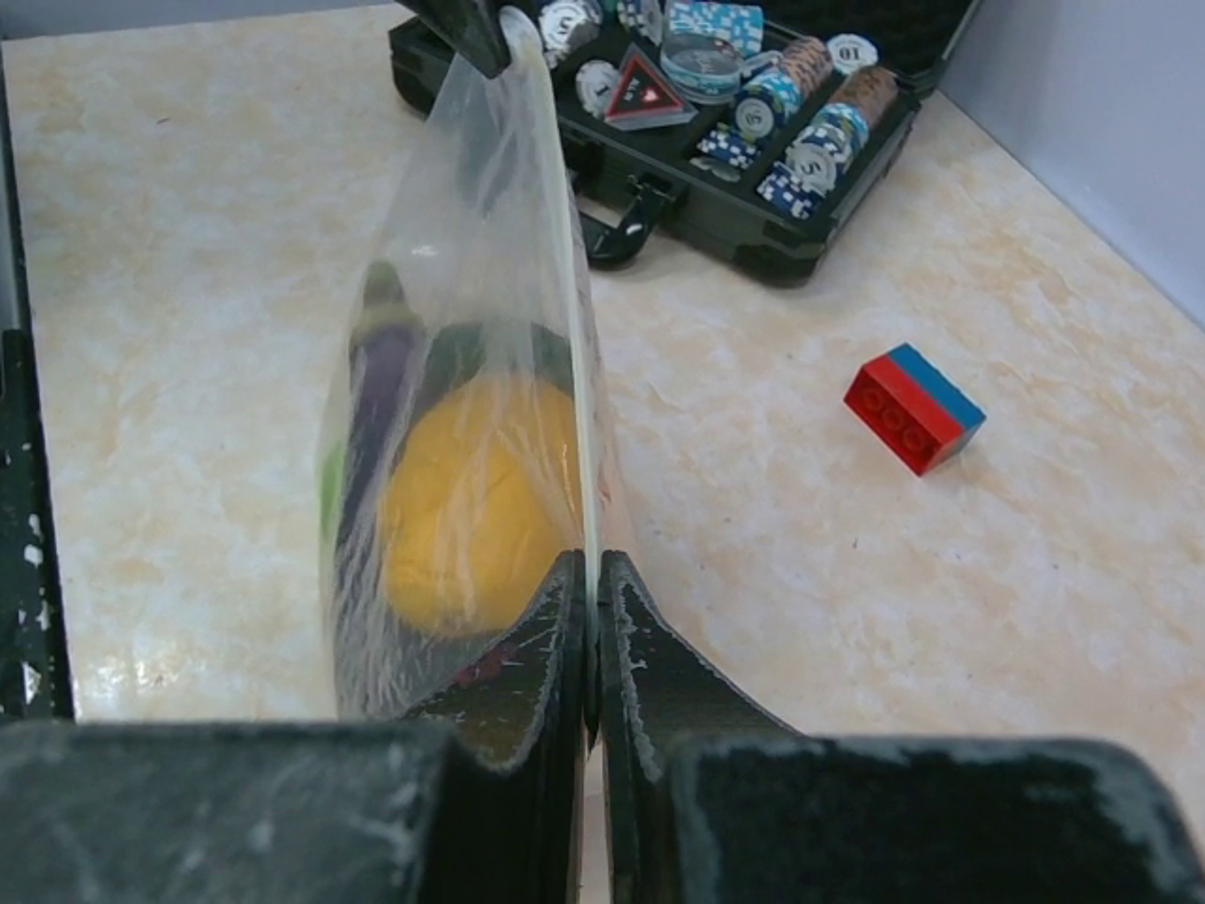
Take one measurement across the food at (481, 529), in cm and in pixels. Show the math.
Actual span ≈ 7.3 cm
Opposite edges: (481, 373), (481, 631)
Span in the image = 631 - 373 = 258 px
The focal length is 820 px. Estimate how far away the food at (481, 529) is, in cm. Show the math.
Depth = focal length × actual span / span in the image = 820 × 7.3 / 258 = 23.2 cm
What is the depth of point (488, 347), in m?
0.23
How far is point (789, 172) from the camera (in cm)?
50.5
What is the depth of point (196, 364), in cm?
43.8
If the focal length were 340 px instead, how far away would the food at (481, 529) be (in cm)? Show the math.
Depth = focal length × actual span / span in the image = 340 × 7.3 / 258 = 9.6 cm
